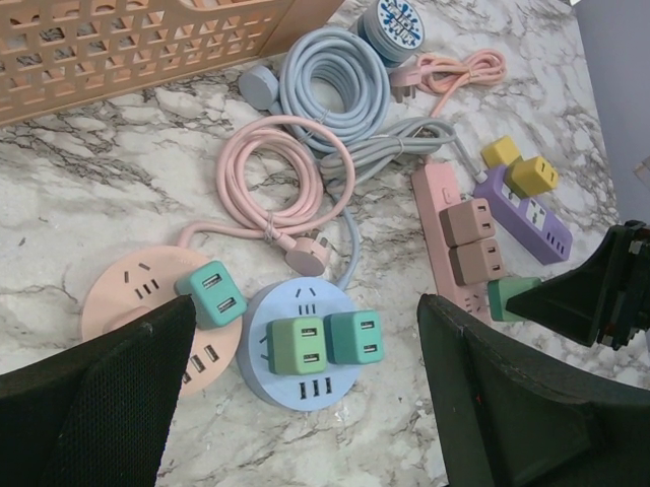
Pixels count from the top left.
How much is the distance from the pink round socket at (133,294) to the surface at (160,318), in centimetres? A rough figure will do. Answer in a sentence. Measured point to point, the pink round socket at (133,294) and the surface at (160,318) are 20 centimetres apart.
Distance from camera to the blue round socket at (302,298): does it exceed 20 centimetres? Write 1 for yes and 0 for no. 1
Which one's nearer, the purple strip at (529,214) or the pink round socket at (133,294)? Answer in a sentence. Looking at the purple strip at (529,214) and the pink round socket at (133,294), the camera sits closer to the pink round socket.
